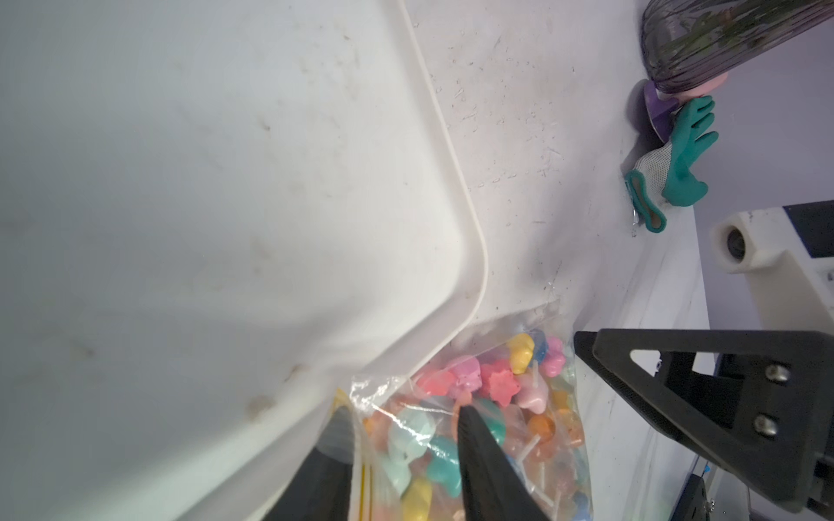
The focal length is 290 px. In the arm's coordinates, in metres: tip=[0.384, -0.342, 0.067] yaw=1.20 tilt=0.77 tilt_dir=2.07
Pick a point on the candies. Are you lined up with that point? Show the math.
Candies: at (497, 382)
Where the gripper would land if lowered vertically: (363, 388)
Error right in the picture ≈ 0.071 m
Error up in the picture ≈ -0.006 m (measured parallel to the ground, though from here the point appears above the landing spot)
Picture right, in the arm's axes = (cos(yaw), sin(yaw)) = (cos(1.20), sin(1.20)) = (0.362, 0.932)
Picture up, in the arm's axes = (-sin(yaw), cos(yaw)) = (-0.932, 0.362)
Move = error right × picture right + error up × picture up = 0.071 × (0.362, 0.932) + (-0.006) × (-0.932, 0.362) = (0.031, 0.064) m
New position = tip + move = (0.384, -0.342) + (0.031, 0.064) = (0.415, -0.278) m
Length of the move = √(0.031² + 0.064²) = 0.071 m
Lined up (within 0.02 m)? 0.071 ≥ 0.02, so no
